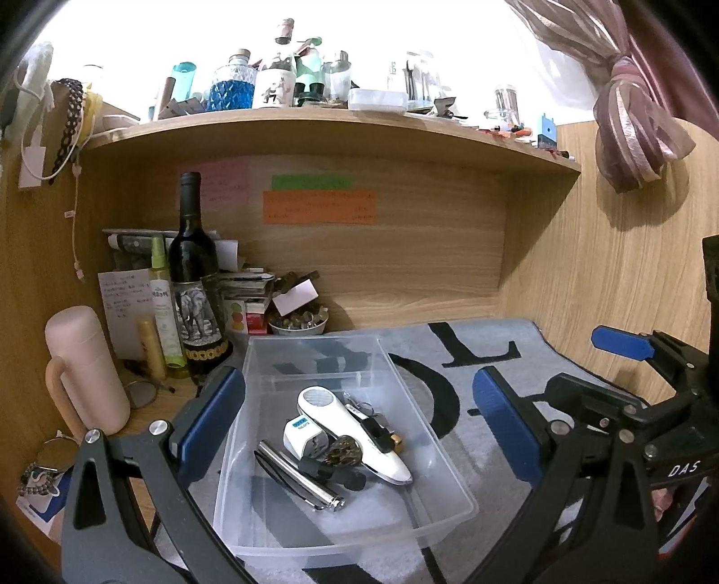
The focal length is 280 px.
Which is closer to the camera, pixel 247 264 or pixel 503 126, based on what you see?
pixel 503 126

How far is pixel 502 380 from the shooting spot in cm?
9.3

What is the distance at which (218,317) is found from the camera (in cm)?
33.2

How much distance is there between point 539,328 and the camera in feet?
1.581

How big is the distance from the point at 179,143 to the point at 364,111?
0.248 metres

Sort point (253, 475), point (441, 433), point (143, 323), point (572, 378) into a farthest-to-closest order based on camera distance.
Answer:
1. point (143, 323)
2. point (441, 433)
3. point (253, 475)
4. point (572, 378)

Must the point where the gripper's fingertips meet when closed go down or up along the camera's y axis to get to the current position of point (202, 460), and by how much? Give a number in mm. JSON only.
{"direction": "down", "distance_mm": 19}

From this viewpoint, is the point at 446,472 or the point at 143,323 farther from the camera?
the point at 143,323

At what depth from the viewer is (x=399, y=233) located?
0.538 metres

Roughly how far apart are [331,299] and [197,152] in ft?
1.228

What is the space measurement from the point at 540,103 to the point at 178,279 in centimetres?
74.0

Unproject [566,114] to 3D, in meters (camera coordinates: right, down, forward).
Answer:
(0.421, -0.359, 0.354)

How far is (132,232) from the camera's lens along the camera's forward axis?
297 mm

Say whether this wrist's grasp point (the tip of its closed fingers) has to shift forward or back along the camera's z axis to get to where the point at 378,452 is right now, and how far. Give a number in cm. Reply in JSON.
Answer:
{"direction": "forward", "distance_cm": 9.6}

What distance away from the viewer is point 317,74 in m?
0.338

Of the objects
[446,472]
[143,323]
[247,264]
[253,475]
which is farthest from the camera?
[247,264]

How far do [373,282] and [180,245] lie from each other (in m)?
0.370

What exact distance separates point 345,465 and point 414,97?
0.571 meters

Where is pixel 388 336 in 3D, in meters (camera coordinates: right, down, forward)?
(0.053, 0.084, 0.503)

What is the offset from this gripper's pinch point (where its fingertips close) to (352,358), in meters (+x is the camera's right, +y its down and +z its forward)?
(-0.010, 0.055, 0.225)

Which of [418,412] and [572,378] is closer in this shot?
[572,378]

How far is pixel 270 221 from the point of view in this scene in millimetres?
480

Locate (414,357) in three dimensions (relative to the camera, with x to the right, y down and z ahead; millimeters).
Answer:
(89, 110, 438)

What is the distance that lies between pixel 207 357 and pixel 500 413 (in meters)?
0.356

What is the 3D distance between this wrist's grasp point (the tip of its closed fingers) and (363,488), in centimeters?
16.7

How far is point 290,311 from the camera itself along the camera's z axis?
17.92 inches

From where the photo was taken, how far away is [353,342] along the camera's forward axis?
0.348m
